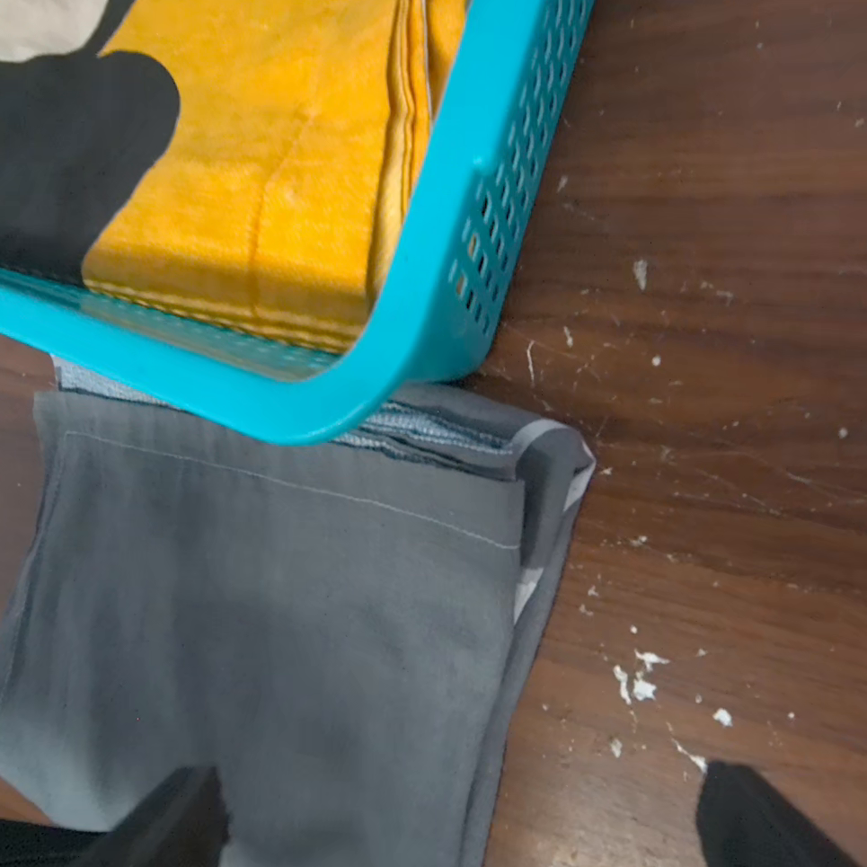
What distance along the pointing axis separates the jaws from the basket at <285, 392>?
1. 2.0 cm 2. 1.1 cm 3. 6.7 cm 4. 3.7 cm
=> 3.
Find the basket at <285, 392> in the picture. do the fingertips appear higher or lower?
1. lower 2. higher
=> 1.
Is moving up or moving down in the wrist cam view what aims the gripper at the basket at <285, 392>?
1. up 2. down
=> 1.
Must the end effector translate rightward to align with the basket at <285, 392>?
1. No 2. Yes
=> 1.
